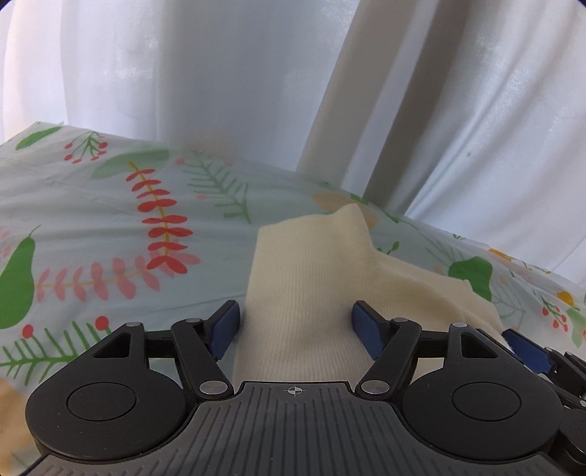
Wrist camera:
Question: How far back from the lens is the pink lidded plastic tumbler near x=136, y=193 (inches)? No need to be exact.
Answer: This photo doesn't show any pink lidded plastic tumbler.

Question: The point at x=414, y=202 is how far from the camera (inches)? No need to be exact.
Answer: 12 inches

Question: Can you tell if the floral tablecloth near x=110, y=220 is closer to the camera than the point at x=441, y=404?
Answer: no

